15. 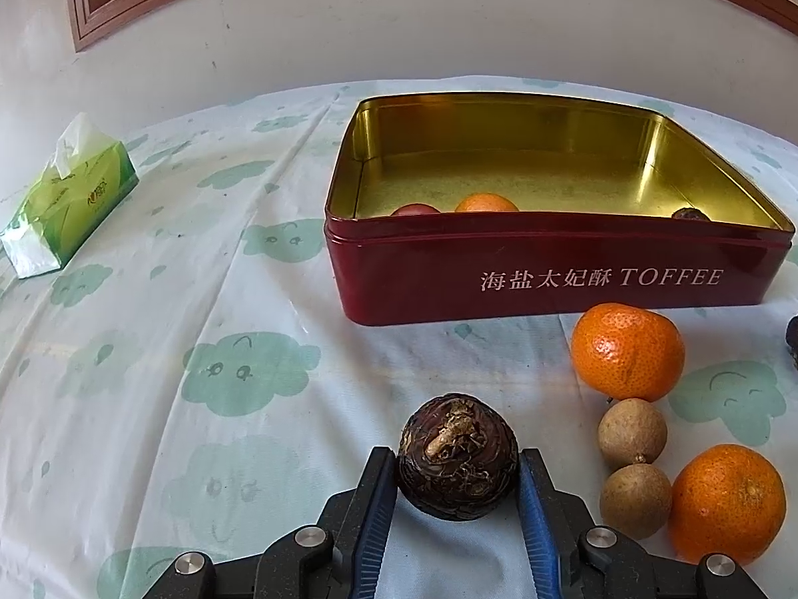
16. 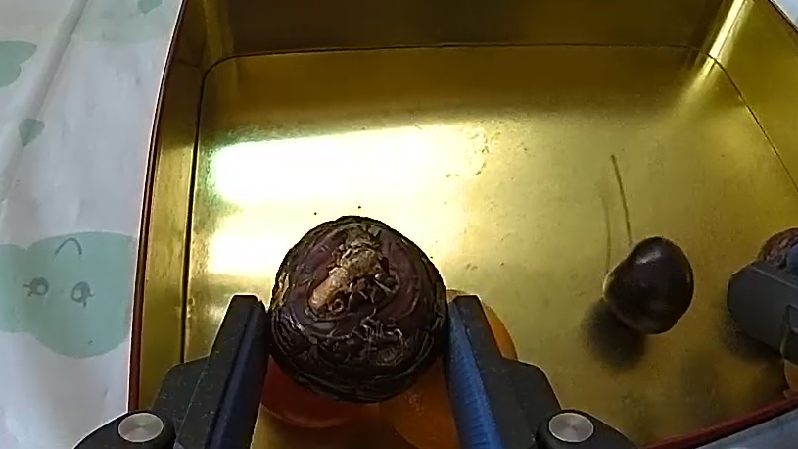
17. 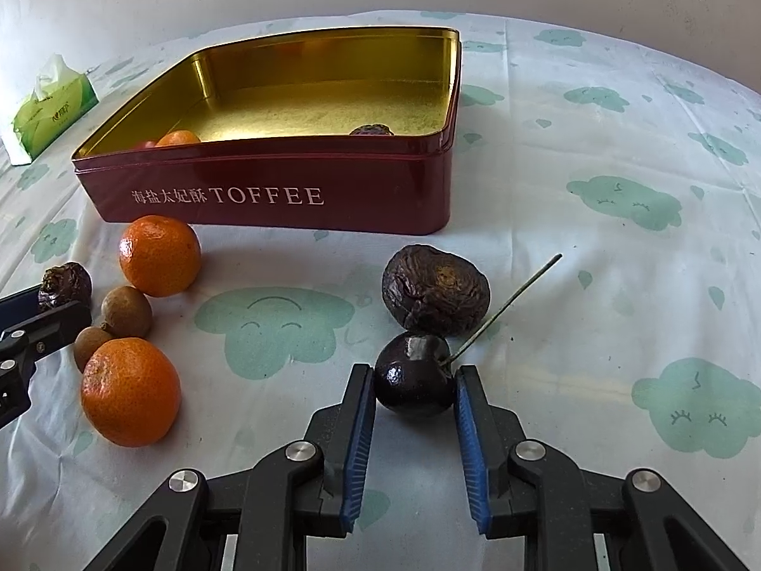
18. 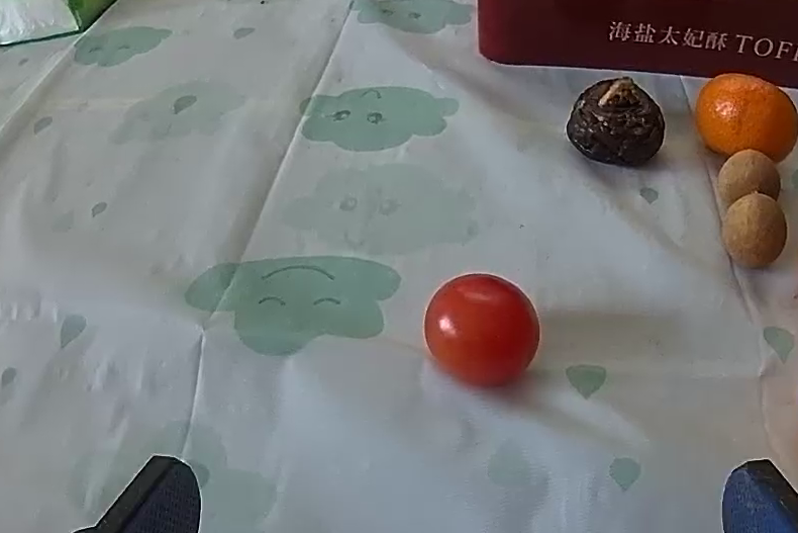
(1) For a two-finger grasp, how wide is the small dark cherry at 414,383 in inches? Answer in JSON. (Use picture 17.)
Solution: {"answer_in": 0.9}
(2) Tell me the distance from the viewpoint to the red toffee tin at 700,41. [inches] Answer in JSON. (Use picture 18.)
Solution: {"answer_in": 10.1}
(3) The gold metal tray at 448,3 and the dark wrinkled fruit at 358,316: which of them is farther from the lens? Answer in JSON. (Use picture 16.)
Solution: {"answer": "gold metal tray"}
